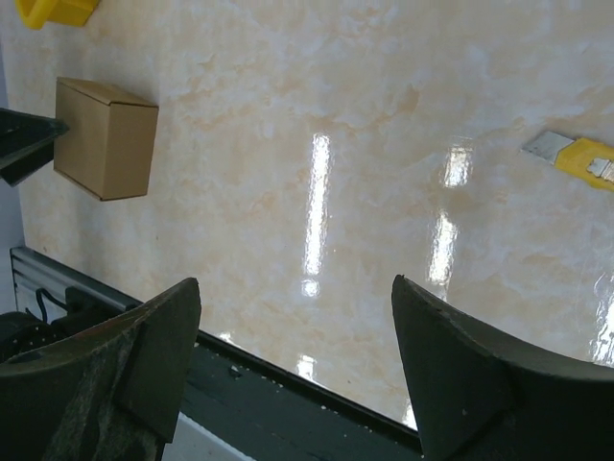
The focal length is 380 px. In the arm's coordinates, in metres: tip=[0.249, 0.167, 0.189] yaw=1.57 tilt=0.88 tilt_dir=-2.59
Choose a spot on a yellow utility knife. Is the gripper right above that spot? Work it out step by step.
Yellow utility knife: pixel (587, 158)
Going straight down, the gripper lands at: (419, 229)
Gap right in the image ≈ 0.103 m
Gap up in the image ≈ 0.054 m
Image right, in the arm's axes = (cos(yaw), sin(yaw)) = (cos(1.57), sin(1.57)) = (0.001, 1.000)
Image up, in the arm's axes = (-sin(yaw), cos(yaw)) = (-1.000, 0.001)
Move = gap right · image right + gap up · image up = 0.103 · (0.001, 1.000) + 0.054 · (-1.000, 0.001) = (-0.054, 0.103) m
New position = tip + move = (0.249, 0.167) + (-0.054, 0.103) = (0.195, 0.270) m
Distance to move = √((-0.054)² + 0.103²) = 0.116 m
Lined up (within 0.02 m)? 0.116 ≥ 0.02, so no
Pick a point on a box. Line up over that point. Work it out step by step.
Box: pixel (106, 151)
Going straight down, the gripper lands at: (419, 229)
Gap right in the image ≈ -0.320 m
Gap up in the image ≈ 0.064 m
Image right, in the arm's axes = (cos(yaw), sin(yaw)) = (cos(1.57), sin(1.57)) = (0.001, 1.000)
Image up, in the arm's axes = (-sin(yaw), cos(yaw)) = (-1.000, 0.001)
Move = gap right · image right + gap up · image up = -0.320 · (0.001, 1.000) + 0.064 · (-1.000, 0.001) = (-0.064, -0.320) m
New position = tip + move = (0.249, 0.167) + (-0.064, -0.320) = (0.185, -0.153) m
Distance to move = √((-0.064)² + (-0.320)²) = 0.326 m
Lined up to begin with (within 0.02 m)? 0.326 ≥ 0.02, so no
